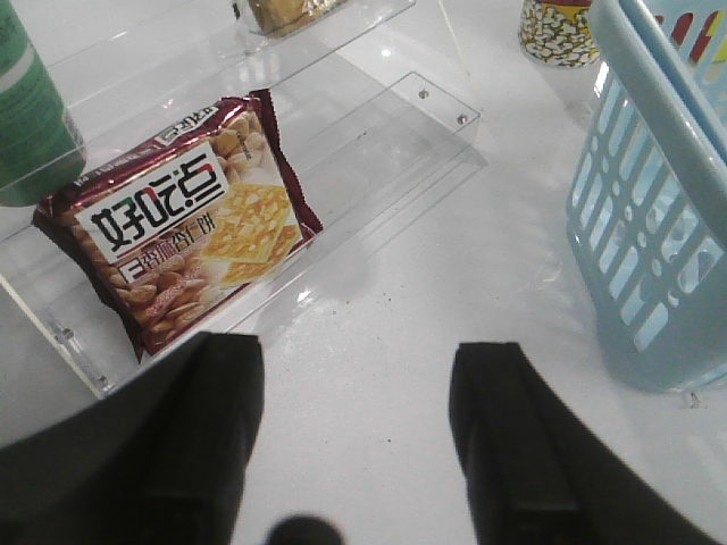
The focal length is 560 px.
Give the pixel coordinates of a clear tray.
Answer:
(375, 149)

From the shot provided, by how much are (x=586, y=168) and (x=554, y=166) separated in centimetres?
9.3

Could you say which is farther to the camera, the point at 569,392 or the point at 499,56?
the point at 499,56

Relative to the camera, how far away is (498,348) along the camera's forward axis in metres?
0.110

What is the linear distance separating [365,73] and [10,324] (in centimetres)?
36.6

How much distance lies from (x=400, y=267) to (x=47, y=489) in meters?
0.358

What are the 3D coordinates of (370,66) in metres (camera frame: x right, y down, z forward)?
(0.006, -0.179, 0.551)

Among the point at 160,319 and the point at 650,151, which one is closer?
the point at 650,151

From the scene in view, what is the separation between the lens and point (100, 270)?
0.306 meters

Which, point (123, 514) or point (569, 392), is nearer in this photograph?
point (123, 514)

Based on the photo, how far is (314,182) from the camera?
0.463 meters

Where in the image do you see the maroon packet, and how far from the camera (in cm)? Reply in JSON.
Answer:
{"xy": [187, 233], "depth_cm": 32.7}

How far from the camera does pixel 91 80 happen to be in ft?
1.749

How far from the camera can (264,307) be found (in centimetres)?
39.4

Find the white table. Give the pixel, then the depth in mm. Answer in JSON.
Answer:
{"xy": [398, 342], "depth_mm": 380}

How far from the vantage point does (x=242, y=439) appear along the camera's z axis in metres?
0.094

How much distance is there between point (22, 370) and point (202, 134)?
0.204 meters

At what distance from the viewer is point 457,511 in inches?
12.60

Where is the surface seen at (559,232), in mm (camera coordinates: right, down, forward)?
(152, -12, 435)

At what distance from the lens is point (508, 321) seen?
39.1cm

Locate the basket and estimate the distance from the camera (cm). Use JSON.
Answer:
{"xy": [653, 227], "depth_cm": 30.5}
